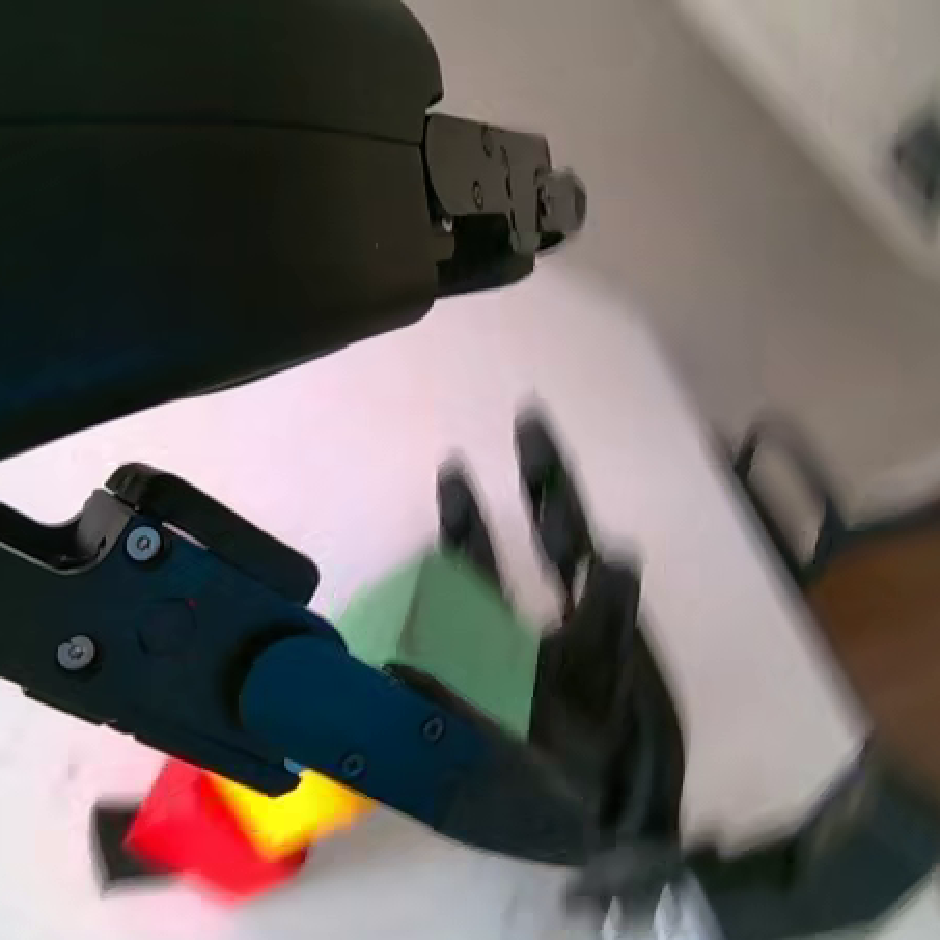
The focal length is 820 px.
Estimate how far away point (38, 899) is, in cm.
24.4
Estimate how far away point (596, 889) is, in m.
0.343
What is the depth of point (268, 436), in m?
0.389
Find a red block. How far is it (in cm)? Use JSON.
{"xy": [185, 828], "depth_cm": 26.4}
